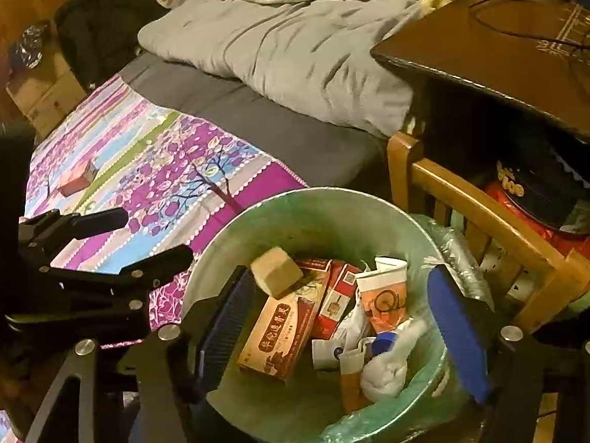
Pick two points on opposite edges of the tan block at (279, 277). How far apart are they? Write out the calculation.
True span ≈ 5.0 cm
Edge pixels: (262, 254), (289, 291)
Span in the image = √((289 − 262)² + (291 − 254)²) = 46 px
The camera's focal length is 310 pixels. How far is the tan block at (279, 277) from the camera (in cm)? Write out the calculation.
Distance from the camera = focal length × true span / span in the image = 310 × 5.0 / 46 = 33.7 cm
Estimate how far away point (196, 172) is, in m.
0.473
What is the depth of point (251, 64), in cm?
55.2
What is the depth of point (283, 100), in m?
0.520
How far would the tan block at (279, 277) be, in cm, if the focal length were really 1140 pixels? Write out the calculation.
Distance from the camera = focal length × true span / span in the image = 1140 × 5.0 / 46 = 123.9 cm
